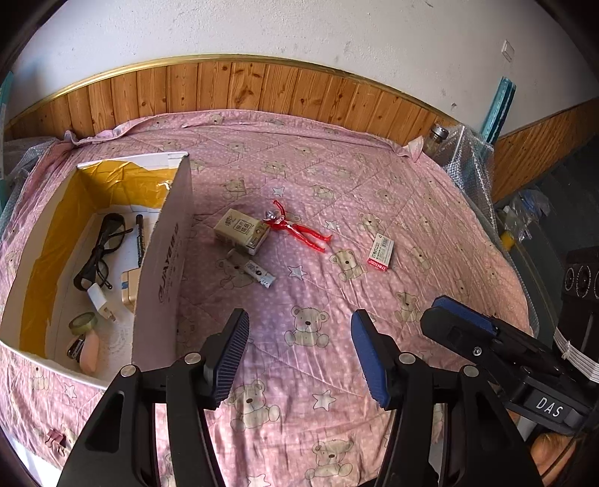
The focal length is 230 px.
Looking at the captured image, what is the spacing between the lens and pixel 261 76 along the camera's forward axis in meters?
0.49

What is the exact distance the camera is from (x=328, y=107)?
605mm

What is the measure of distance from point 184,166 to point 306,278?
0.24 meters

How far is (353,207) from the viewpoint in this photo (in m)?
0.47

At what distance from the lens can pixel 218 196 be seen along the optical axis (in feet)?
1.34

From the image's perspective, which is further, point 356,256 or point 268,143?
point 268,143

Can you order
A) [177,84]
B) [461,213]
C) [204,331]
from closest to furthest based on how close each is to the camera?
[204,331] → [177,84] → [461,213]

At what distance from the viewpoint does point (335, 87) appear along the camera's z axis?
552 millimetres

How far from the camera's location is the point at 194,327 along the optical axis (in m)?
0.26

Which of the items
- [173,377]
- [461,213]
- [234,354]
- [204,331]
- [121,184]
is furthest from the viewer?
[461,213]

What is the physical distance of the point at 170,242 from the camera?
236 millimetres

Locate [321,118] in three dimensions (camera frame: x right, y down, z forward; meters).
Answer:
(0.068, -0.427, 0.637)

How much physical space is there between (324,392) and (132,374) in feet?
0.79

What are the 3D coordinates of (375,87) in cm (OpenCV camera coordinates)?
(24.0, -52.6, 55.6)

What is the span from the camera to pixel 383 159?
0.67 metres

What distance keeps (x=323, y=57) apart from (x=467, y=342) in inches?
27.95

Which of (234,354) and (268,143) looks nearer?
(234,354)

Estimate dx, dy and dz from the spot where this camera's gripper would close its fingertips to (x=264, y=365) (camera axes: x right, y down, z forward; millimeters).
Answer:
(-42, 101, 123)

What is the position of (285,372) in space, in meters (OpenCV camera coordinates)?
(-0.017, 0.144, 0.254)

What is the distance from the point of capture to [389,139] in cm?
73.3

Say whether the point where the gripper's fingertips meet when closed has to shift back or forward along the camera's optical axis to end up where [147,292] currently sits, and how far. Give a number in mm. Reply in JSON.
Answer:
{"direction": "forward", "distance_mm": 36}

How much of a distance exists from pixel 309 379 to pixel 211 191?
0.36 m

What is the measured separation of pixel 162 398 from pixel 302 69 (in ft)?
2.34

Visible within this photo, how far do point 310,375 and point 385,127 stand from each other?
31.39 inches

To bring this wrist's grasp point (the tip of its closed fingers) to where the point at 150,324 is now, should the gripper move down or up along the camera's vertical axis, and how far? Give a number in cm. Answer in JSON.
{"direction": "down", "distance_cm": 2.7}

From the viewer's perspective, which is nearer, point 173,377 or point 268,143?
point 173,377

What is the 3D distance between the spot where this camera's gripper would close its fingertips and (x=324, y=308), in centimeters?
19.7
